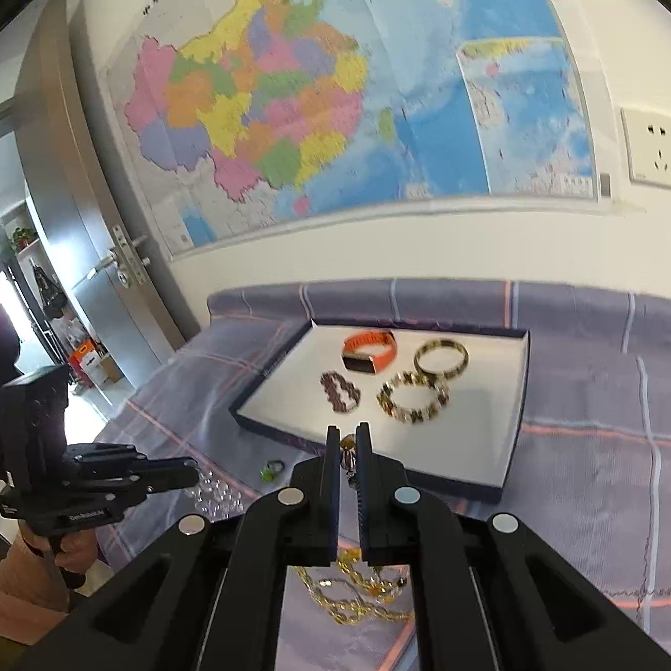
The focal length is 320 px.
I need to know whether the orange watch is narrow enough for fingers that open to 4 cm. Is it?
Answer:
no
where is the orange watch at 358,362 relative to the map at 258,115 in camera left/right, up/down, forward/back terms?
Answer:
14.6 cm to the right, then 37.0 cm down, then 0.1 cm forward
